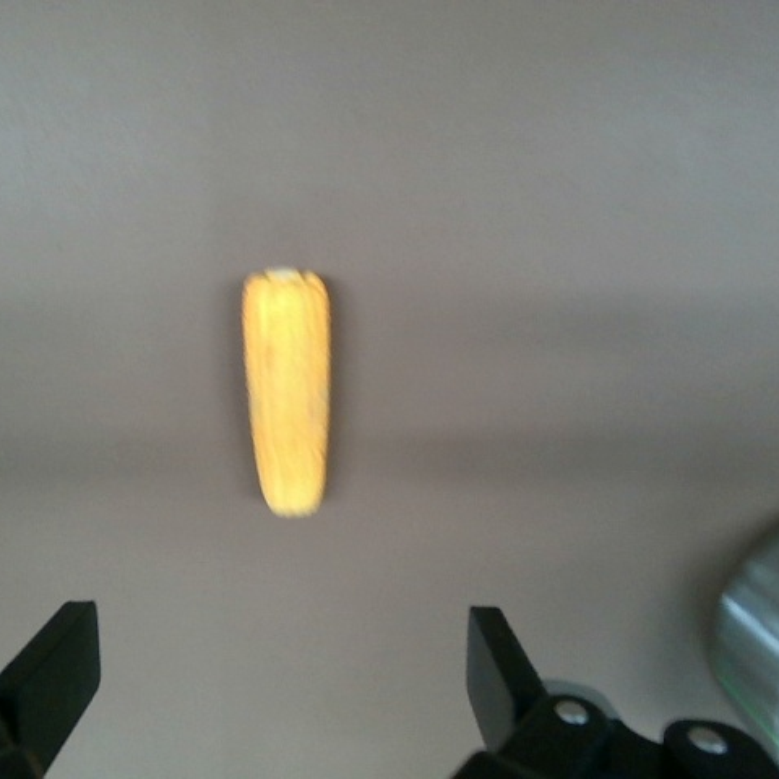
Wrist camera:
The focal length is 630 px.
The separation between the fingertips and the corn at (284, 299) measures 23 centimetres.
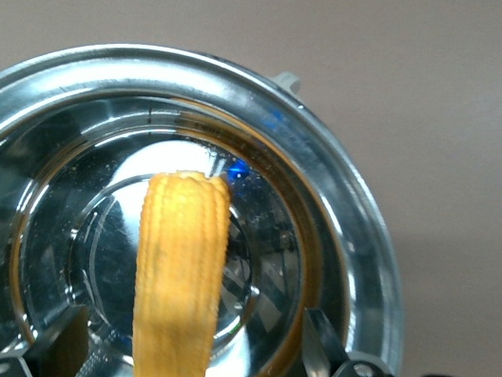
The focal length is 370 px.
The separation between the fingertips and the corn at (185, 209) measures 5 centimetres.
